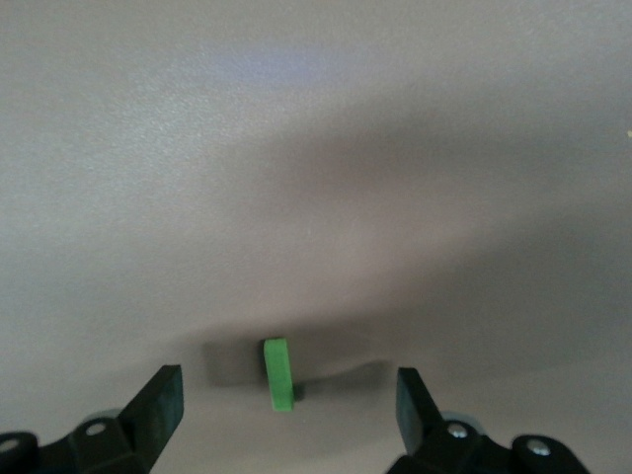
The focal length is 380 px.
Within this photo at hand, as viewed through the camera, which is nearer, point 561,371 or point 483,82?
point 483,82

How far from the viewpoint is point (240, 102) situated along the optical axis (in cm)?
13.6

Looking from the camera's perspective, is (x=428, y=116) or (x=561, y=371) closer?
(x=428, y=116)

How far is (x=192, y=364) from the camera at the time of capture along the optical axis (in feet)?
0.537

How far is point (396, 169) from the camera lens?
0.139 m

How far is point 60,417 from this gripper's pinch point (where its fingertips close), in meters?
0.111

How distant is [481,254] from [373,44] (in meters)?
0.085

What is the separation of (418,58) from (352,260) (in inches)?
2.96

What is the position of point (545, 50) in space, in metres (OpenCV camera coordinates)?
(0.076, -0.063, 0.127)

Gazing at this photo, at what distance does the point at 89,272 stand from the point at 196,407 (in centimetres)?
7.4

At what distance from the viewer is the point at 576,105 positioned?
131mm

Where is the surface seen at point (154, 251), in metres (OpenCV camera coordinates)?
(-0.065, 0.005, 0.152)

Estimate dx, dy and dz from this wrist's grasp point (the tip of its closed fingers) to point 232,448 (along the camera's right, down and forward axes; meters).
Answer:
(-0.029, 0.037, 0.010)

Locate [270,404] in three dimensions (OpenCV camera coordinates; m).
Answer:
(-0.021, 0.073, 0.167)

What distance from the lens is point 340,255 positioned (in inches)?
5.83

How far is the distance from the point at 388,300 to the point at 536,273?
58 mm

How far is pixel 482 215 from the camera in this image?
0.142m

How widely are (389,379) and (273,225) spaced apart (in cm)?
8.1

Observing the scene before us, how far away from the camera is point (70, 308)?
0.525 ft

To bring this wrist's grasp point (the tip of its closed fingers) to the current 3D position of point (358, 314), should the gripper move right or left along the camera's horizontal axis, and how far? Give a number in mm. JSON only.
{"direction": "right", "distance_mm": 27}

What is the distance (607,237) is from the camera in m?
0.141

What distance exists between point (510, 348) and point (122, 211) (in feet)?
0.538

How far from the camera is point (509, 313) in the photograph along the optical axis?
0.151 meters

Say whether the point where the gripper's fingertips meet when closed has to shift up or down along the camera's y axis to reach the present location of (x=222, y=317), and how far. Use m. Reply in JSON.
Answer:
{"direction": "up", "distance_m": 0.027}

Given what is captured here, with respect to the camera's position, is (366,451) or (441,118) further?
(366,451)
